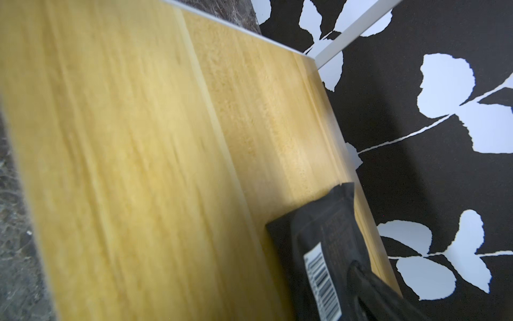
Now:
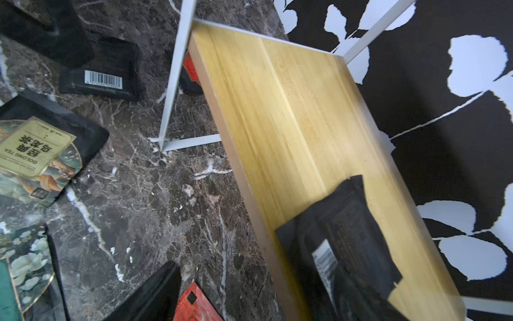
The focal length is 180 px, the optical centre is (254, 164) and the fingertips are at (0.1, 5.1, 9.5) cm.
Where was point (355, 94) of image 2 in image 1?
[325, 108]
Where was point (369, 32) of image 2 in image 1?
[343, 35]
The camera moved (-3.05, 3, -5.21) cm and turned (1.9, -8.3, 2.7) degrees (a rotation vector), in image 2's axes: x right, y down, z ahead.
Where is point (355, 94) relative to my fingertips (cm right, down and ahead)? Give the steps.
In image 1: (325, 108)
Lens distortion: small, but non-square pixels can throw off triangulation
Depth ≈ 20.8 cm
Right of the camera ≈ 11.7 cm
Down from the camera ≈ -7.6 cm
From the fingertips = (right, down, depth) - fingertips = (11.7, -7.6, 20.8) - (0.1, 5.1, 9.5) = (11.6, -12.7, 11.3) cm
If I closed now, would that point be between the fingertips? no
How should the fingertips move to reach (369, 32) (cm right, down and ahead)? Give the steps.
In image 1: (343, 35)
Lens distortion: small
Corrected for the turn = (343, 35) rotated by (-1.9, 8.3, -2.7) degrees = (369, 29)
Shift in y = 29 - 32 = -3 px, too small to triangulate
Depth ≈ 19.9 cm
Right of the camera ≈ 12.8 cm
Down from the camera ≈ -13.7 cm
From the fingertips = (right, down, depth) - fingertips = (12.8, -13.7, 19.9) - (0.1, 5.1, 9.5) = (12.7, -18.8, 10.4) cm
If I closed now, would that point be between the fingertips? no
